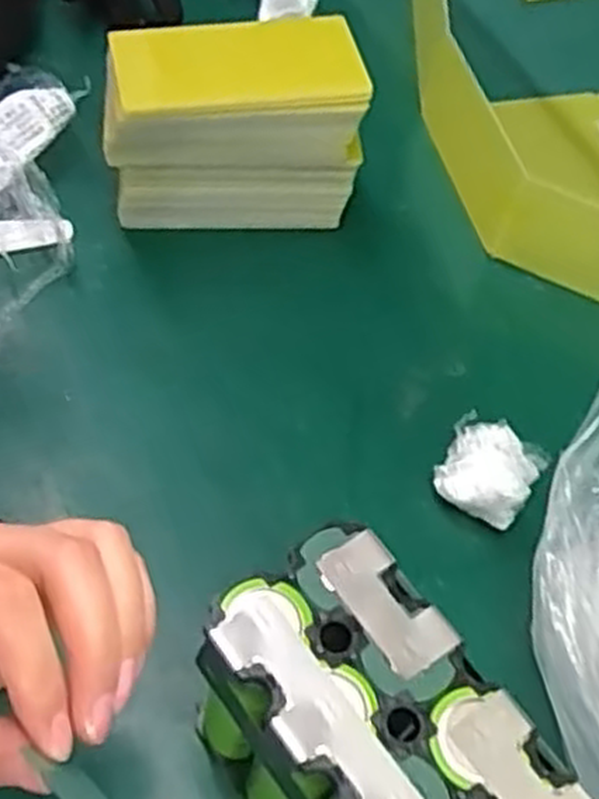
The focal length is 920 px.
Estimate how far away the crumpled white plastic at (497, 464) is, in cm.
49.6
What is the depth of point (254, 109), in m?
0.533
